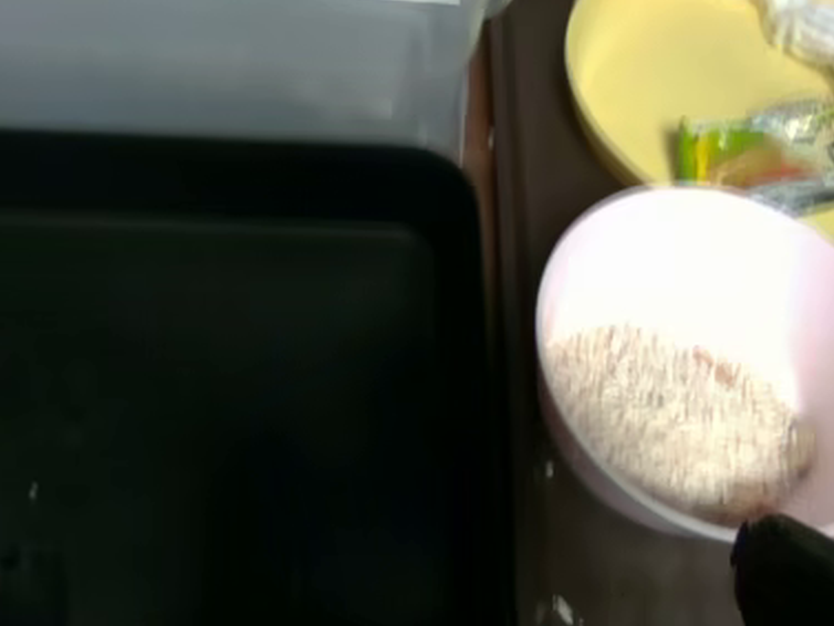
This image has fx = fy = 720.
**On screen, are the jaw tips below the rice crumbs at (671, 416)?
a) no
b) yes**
b) yes

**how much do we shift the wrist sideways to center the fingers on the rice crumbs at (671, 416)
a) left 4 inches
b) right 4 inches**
b) right 4 inches

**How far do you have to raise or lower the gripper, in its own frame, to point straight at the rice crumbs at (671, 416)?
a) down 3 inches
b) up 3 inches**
a) down 3 inches

